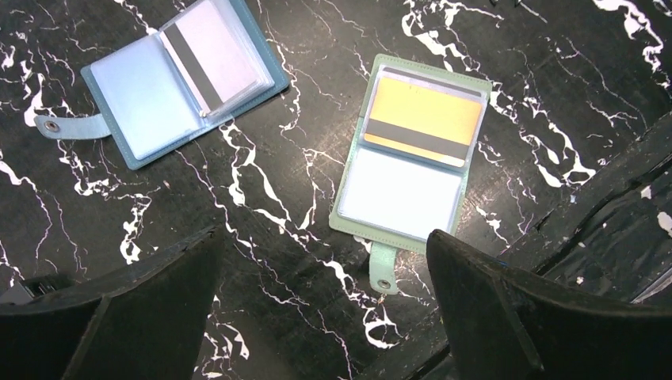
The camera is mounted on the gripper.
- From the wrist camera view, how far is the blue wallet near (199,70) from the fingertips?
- The gap is 10.2 inches.
